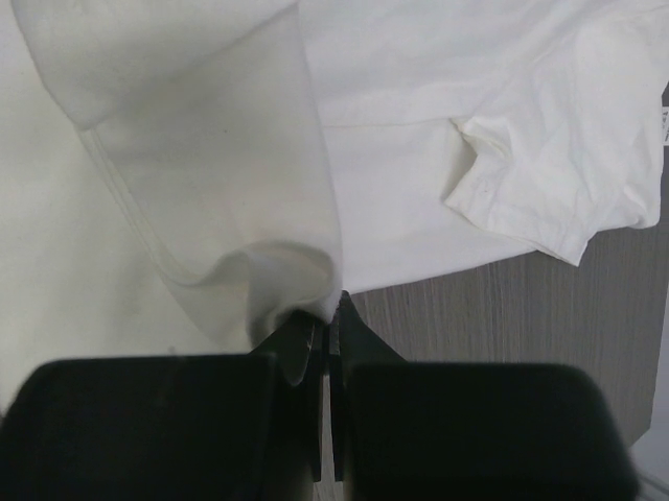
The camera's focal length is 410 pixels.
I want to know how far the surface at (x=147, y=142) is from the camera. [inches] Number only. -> 5.6
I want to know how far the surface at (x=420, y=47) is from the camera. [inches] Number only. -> 8.0
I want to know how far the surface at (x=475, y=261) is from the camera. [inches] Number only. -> 10.5
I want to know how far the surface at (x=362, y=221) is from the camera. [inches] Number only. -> 8.6
